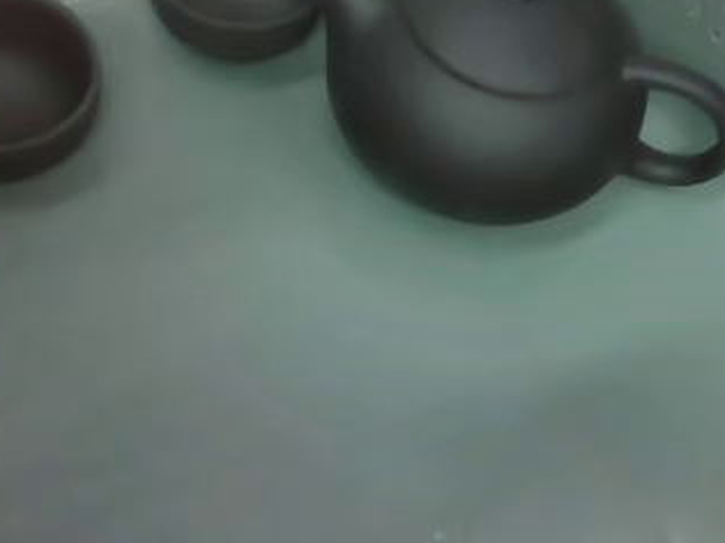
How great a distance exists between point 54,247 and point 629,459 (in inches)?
5.66

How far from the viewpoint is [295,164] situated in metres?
0.353

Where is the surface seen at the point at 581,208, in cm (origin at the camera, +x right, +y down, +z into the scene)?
(5.7, -1.7, 36.4)

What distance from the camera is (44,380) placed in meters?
0.319

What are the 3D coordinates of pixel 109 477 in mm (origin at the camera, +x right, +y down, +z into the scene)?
(-54, 44, 310)

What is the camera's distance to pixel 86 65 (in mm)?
337

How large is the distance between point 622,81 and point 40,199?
144 millimetres

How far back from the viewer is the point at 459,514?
31.8 centimetres

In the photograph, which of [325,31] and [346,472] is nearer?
[346,472]

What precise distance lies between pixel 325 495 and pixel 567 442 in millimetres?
59

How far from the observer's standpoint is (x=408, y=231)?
0.349 m

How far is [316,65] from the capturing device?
0.374m

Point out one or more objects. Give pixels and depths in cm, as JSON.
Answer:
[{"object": "black teapot", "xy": [486, 79], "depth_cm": 32.4}]

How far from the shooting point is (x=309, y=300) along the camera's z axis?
337 millimetres

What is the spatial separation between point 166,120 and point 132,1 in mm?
37

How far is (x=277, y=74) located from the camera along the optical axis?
364 mm
